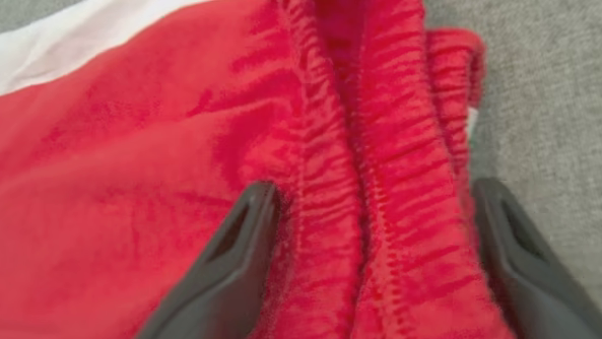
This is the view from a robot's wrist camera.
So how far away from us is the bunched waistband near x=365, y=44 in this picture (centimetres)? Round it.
Measured from the camera, the bunched waistband near x=365, y=44 is 10 cm away.
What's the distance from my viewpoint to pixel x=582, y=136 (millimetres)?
The z-distance from the camera to pixel x=582, y=136 is 83 mm.
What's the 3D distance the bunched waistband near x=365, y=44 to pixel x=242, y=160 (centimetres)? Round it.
A straight line from the bunched waistband near x=365, y=44 to pixel x=242, y=160 would be 4 cm long.
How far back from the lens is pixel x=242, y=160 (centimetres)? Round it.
Looking through the camera, pixel x=242, y=160 is about 11 cm away.
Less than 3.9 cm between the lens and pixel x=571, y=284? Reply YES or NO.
NO
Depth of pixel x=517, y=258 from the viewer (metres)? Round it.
Relative to the camera, pixel x=517, y=258 sits at a depth of 0.08 m.
